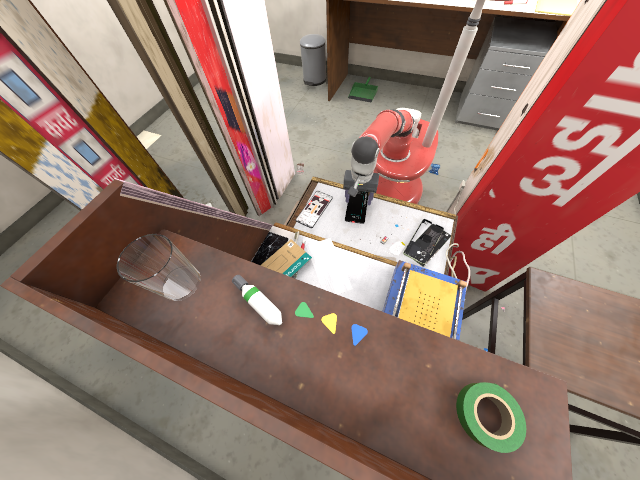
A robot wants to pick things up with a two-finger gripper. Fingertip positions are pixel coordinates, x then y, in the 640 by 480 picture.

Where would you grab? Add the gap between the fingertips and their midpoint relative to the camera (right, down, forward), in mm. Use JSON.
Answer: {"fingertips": [[480, 372], [494, 462]], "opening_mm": 83, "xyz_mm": [187, 195, 284]}

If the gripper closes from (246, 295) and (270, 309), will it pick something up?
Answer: No

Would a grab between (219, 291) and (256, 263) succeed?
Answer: No

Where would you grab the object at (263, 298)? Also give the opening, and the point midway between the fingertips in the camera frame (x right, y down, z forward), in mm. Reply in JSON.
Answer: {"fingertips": [[246, 313], [269, 289]], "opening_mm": 45, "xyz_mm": [-88, 88, 363]}

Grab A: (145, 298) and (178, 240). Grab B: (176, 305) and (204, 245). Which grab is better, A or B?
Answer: A

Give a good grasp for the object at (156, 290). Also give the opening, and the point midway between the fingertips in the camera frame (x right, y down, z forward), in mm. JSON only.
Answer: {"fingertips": [[131, 294], [184, 241]], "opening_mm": 88, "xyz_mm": [-212, 36, 335]}

